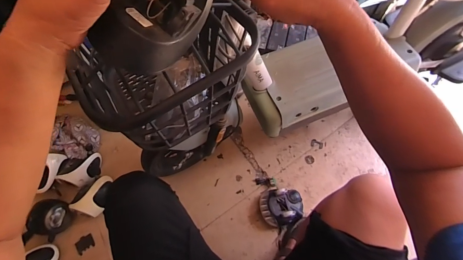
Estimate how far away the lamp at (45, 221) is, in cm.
89.5
